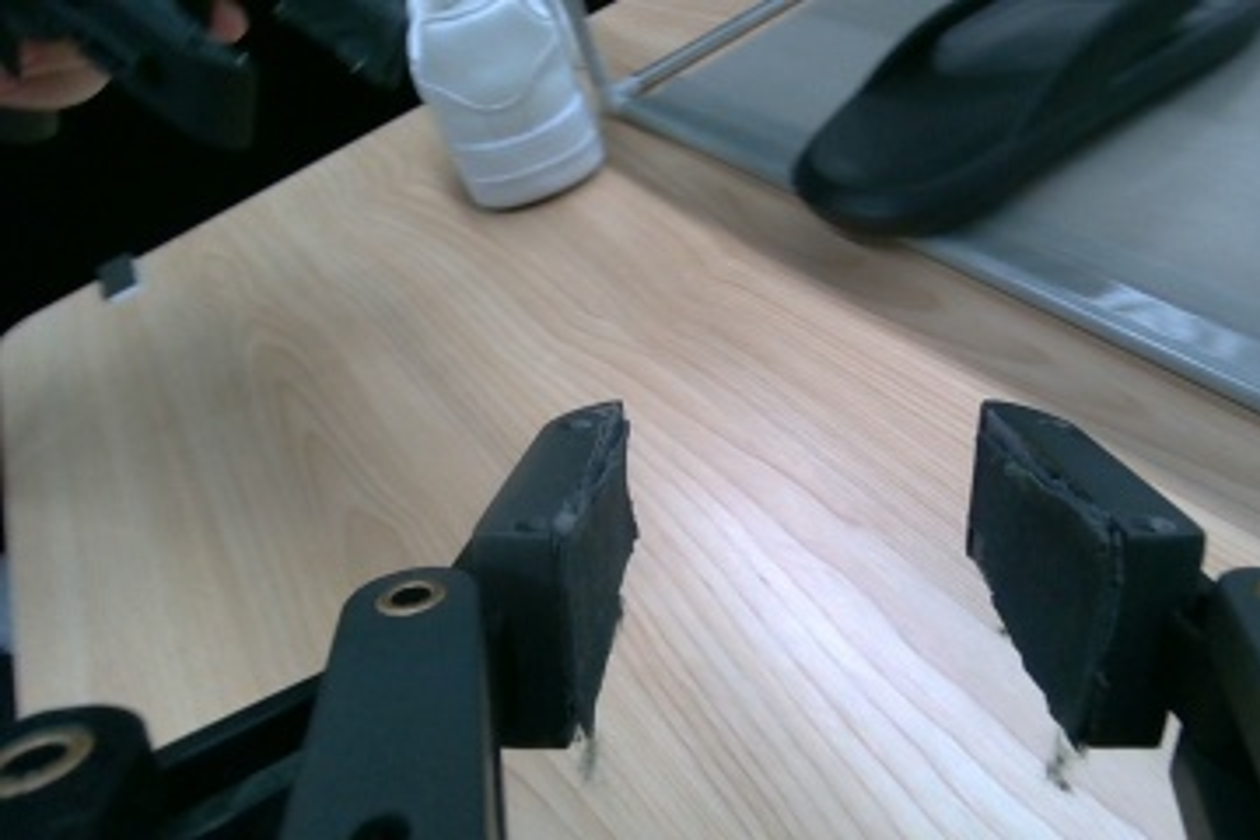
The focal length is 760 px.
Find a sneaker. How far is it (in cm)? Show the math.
Position in the image: (498, 82)
Edges: (435, 113), (572, 69)
Size in pixels = √((572 − 435)² + (113 − 69)²) = 144 px
Physical size ≈ 7.2 cm
Depth = focal length × physical size / size in pixels = 760 × 7.2 / 144 = 38.0 cm
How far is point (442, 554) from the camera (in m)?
0.272
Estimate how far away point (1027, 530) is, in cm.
8.6
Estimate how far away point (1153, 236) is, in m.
0.294
